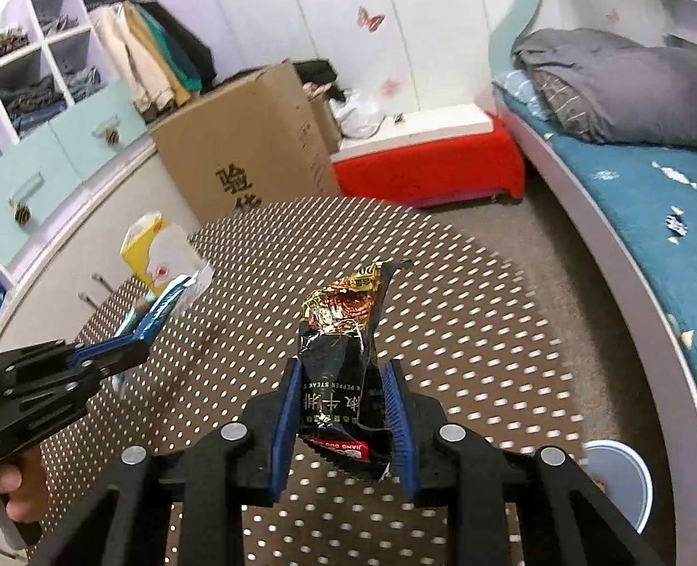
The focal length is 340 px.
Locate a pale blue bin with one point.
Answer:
[615,483]

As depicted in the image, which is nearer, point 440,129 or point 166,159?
point 166,159

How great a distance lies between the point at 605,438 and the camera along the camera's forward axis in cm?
61.0

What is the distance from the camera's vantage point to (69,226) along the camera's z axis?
0.633 m

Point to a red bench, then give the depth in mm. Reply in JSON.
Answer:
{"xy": [429, 171], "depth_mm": 1286}

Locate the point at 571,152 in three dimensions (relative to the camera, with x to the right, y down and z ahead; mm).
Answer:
(671, -394, 796)

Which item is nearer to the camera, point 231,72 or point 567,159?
point 567,159

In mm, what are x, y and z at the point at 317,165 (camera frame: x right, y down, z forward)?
(-105, -400, 1096)

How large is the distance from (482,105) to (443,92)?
204mm

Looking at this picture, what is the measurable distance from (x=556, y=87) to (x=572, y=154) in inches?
9.71

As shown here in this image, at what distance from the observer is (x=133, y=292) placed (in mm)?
384

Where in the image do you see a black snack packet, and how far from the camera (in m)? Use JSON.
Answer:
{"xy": [342, 364], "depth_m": 0.107}

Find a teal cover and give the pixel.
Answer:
(681, 254)

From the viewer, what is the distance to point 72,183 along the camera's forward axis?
70.1cm

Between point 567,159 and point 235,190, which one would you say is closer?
point 567,159

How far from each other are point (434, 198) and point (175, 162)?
40.26 inches

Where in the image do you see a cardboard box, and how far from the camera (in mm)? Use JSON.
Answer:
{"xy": [244, 150], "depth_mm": 927}

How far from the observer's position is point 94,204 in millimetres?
707

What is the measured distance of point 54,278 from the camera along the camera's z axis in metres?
0.573

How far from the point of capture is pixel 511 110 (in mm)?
1169

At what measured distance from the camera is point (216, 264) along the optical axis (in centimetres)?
36.0

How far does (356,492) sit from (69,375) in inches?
6.99
